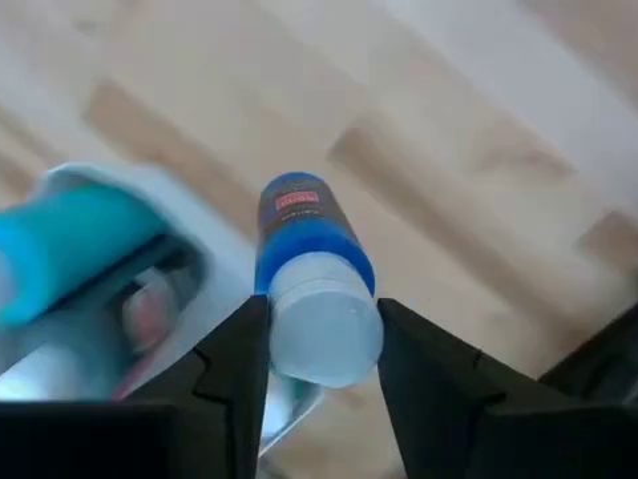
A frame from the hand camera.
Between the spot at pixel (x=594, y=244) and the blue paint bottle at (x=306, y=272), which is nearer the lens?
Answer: the blue paint bottle at (x=306, y=272)
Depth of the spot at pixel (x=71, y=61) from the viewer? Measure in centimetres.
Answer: ~27.8 cm
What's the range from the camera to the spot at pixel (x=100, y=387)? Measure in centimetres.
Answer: ~18.4 cm
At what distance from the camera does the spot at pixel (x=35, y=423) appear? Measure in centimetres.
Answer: ~3.3 cm
